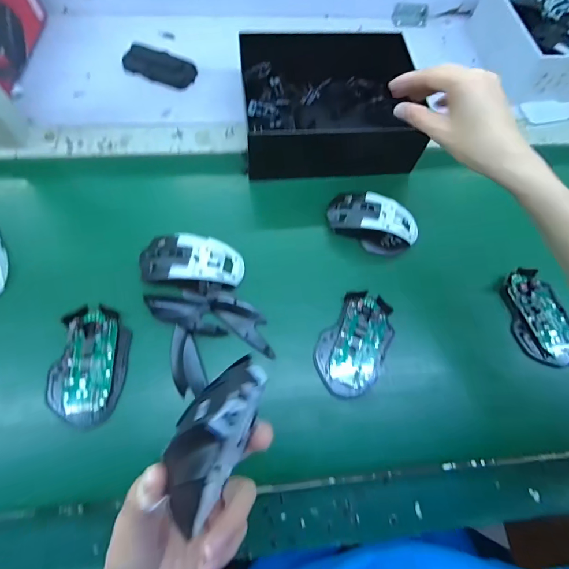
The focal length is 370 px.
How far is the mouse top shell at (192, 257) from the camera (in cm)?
41.8
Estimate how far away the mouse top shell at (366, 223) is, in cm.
46.4
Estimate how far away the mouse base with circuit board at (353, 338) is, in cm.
40.6
